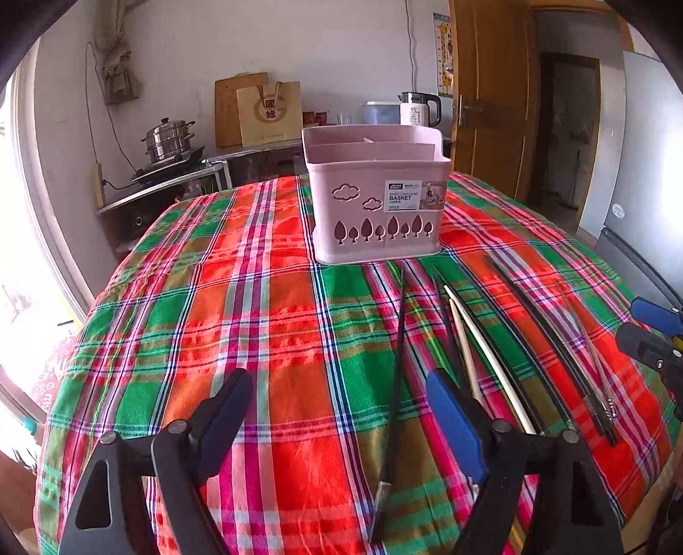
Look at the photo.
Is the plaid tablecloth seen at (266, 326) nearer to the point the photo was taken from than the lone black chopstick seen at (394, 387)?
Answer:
no
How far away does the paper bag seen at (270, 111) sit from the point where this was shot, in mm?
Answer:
~1091 millimetres
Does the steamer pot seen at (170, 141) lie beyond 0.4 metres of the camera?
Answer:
yes
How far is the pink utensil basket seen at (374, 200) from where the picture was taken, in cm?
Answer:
~25.4 centimetres
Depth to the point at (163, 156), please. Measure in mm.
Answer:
~1008 millimetres
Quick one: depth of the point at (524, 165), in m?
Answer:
~1.419 metres
